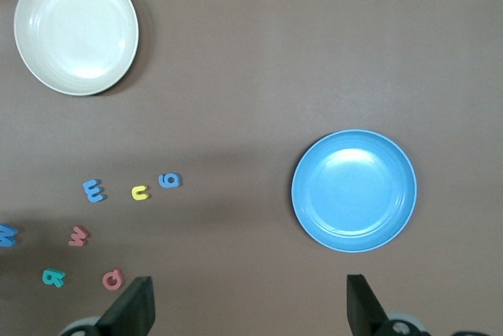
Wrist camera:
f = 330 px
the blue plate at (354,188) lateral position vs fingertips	right: 5.8 inches
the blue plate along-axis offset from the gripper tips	14.5 inches
